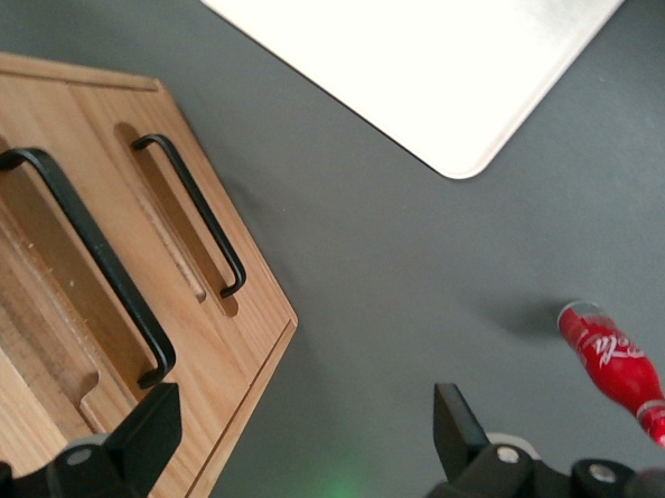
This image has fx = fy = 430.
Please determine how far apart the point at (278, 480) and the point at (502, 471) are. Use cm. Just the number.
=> 66.8
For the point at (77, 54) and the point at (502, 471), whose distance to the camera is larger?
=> point at (77, 54)
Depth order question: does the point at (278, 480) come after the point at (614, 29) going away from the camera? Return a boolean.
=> True
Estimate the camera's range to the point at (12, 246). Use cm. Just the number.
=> 24.9
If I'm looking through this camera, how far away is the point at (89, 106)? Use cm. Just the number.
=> 36.2
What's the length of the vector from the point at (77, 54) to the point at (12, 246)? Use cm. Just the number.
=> 36.9
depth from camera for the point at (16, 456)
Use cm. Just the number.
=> 21.4
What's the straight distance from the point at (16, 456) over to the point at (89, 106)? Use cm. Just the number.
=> 27.4
